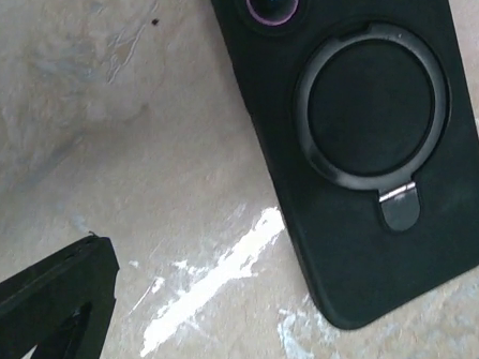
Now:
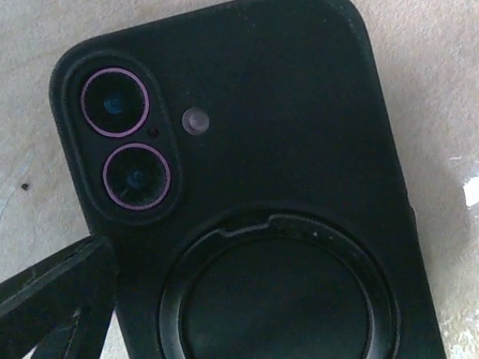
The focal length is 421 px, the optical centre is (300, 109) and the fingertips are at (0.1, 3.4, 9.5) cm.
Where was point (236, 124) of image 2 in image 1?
out of view
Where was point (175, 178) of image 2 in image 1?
out of view
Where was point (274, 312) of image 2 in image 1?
[372, 98]
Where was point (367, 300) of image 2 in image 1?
[432, 85]
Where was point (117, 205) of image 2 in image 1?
[257, 21]
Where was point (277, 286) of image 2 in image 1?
[374, 78]
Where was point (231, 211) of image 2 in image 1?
[342, 22]
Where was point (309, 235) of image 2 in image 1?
[394, 38]
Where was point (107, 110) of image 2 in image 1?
out of view
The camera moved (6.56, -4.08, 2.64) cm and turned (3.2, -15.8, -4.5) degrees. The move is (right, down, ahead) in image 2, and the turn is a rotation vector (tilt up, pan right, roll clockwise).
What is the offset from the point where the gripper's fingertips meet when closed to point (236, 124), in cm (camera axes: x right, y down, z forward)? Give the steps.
Match in image 1: out of view, so can't triangulate
Estimated depth ≈ 9.4 cm
Right of the camera = (x - centre x) * depth / focal length = (236 - 300) * 9.4 / 421 = -1.4 cm
Down from the camera = (y - centre y) * depth / focal length = (124 - 109) * 9.4 / 421 = 0.3 cm
Offset = (right, down, depth) - fingertips = (-1.4, 0.3, 9.4) - (0.1, 3.4, 9.5) = (-1.5, -3.1, -0.1) cm
Between the fingers? no
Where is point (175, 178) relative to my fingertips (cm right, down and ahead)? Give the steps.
Match in image 1: out of view, so can't triangulate
Estimated depth ≈ 9.5 cm
Right of the camera = (x - centre x) * depth / focal length = (175 - 300) * 9.5 / 421 = -2.8 cm
Down from the camera = (y - centre y) * depth / focal length = (178 - 109) * 9.5 / 421 = 1.6 cm
Offset = (right, down, depth) - fingertips = (-2.8, 1.6, 9.5) - (0.1, 3.4, 9.5) = (-2.9, -1.8, 0.0) cm
Between the fingers? maybe
